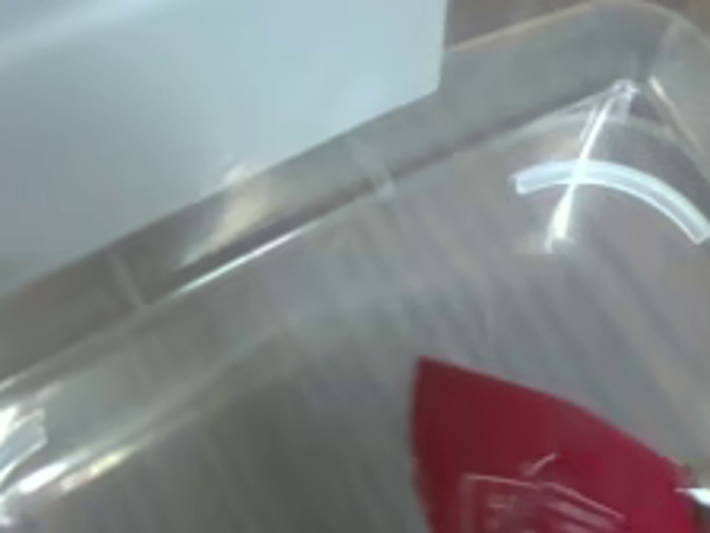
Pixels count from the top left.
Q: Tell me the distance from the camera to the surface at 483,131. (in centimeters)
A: 20.3
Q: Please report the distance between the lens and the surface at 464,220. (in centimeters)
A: 19.7
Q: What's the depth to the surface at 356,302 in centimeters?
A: 19.1
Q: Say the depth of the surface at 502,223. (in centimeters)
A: 19.7
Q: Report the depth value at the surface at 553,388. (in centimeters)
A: 18.6
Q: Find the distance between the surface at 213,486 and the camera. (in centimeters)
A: 18.0
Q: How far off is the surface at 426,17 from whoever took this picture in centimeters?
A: 16.8
